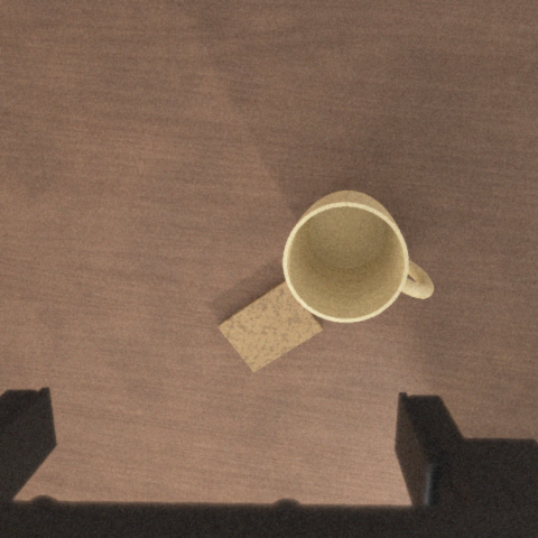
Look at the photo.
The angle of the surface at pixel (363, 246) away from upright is 90°.
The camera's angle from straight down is 20°.
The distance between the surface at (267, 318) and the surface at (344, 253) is 9 cm.
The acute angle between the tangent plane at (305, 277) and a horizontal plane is 88°.
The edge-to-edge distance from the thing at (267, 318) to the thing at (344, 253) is 3 cm.
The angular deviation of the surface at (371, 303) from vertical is 1°.
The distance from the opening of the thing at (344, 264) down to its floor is 10 cm.
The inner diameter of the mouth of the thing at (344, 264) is 8 cm.
